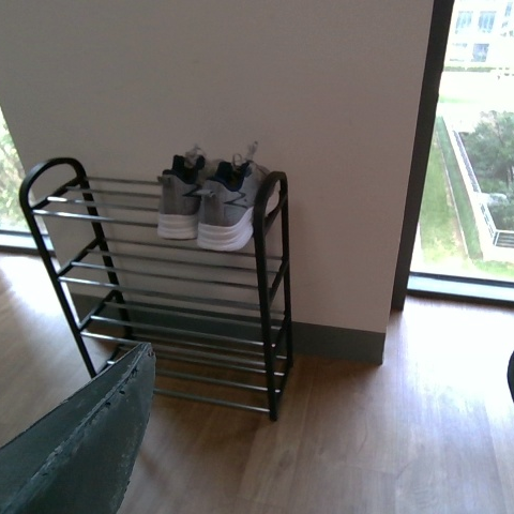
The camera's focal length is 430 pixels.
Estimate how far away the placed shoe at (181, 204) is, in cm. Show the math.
True span ≈ 13.3 cm
Opposite edges: (181, 239), (183, 156)
Span in pixels = √((183 - 181)² + (239 - 156)²) = 83 px
Distance from the camera = focal length · true span / span in pixels = 430 · 13.3 / 83 = 68.9 cm
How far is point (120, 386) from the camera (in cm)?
8.2
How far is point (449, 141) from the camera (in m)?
1.13
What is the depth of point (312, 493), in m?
0.85
